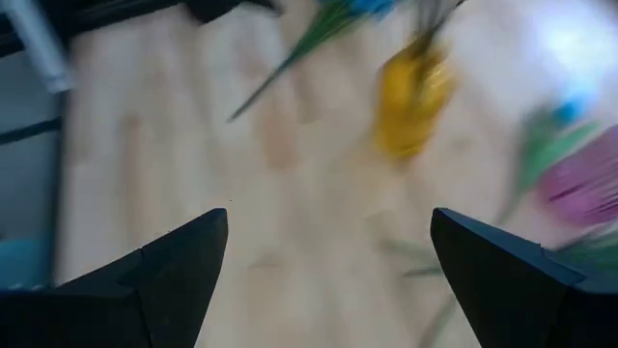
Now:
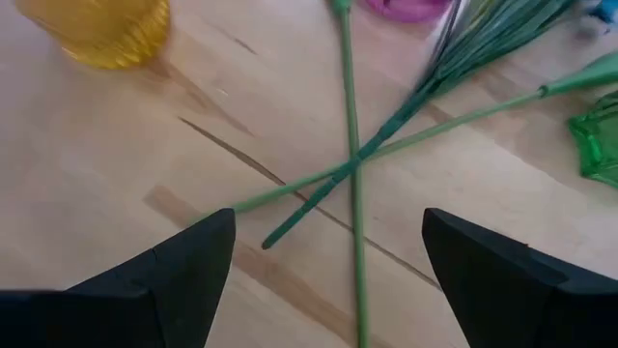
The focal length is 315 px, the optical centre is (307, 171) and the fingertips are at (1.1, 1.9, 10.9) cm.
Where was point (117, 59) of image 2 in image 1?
[397, 151]
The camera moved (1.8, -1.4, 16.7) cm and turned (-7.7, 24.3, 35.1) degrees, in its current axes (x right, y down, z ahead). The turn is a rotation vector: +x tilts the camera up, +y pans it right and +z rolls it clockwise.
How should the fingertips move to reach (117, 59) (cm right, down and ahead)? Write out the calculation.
Same point in image 1: (397, 151)
Lens distortion: small
With the camera's turn undone = (397, 151) rotated by (7.7, -24.3, -35.1) degrees = (228, 102)
Shift in x = 228 - 117 = 111 px
Pixels from centre = 228 - 307 = -79 px
Depth = (focal length · move right - pixels from centre · move ahead) / shift = (315 · 1.8 - (-79) · 16.7) / 111 = (567 - (-1319.3)) / 111 = 1886.3 / 111 = 17.0 cm
Right of the camera ≈ -10.4 cm
Down from the camera ≈ -6.1 cm
From the fingertips = (right, down, depth) - fingertips = (-10.4, -6.1, 17.0) - (1.1, 1.9, 10.9) = (-11.5, -8.0, 6.1) cm
Between the fingers? no
